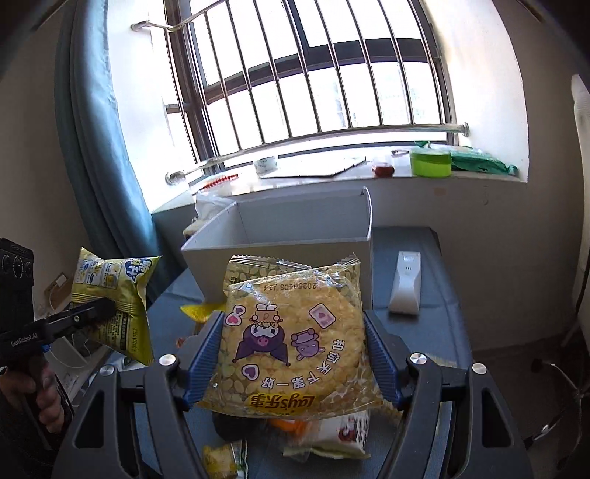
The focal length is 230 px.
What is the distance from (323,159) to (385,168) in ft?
1.161

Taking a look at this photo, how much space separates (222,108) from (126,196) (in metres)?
0.649

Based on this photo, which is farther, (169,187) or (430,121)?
(169,187)

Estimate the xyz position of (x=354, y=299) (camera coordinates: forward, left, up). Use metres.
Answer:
(0.111, -0.032, -0.022)

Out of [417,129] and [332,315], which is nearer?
[332,315]

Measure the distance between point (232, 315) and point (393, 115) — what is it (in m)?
0.923

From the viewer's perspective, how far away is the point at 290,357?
0.093 m

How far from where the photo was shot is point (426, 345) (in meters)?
0.226

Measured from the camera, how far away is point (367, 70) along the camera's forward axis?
0.614m

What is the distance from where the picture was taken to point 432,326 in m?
0.246

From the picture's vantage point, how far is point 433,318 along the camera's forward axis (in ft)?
0.837

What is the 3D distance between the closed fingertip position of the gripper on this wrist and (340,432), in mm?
122

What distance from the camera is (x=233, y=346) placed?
0.094m

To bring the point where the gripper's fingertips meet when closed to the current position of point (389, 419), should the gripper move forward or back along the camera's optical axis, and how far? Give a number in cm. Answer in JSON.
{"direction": "forward", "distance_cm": 3.7}

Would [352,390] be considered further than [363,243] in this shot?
No

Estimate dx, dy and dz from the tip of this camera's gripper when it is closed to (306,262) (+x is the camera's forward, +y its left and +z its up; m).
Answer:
(0.141, -0.018, 0.028)

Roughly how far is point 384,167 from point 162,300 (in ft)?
1.835

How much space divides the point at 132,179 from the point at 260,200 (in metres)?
0.494

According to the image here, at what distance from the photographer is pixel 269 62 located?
681 millimetres

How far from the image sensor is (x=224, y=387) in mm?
83

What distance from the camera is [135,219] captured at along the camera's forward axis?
60.4 centimetres

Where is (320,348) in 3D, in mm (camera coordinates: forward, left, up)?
(95, -13, -42)

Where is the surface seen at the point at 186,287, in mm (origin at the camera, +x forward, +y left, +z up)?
(456, 227, -71)

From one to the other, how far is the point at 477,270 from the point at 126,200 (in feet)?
3.482

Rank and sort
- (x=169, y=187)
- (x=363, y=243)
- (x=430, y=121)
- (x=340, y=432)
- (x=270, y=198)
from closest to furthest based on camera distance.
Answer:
(x=340, y=432)
(x=363, y=243)
(x=270, y=198)
(x=430, y=121)
(x=169, y=187)

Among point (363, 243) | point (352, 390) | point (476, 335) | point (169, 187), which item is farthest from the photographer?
point (169, 187)

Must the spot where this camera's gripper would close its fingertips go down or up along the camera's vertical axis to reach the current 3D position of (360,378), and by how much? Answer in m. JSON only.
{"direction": "down", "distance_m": 0.019}
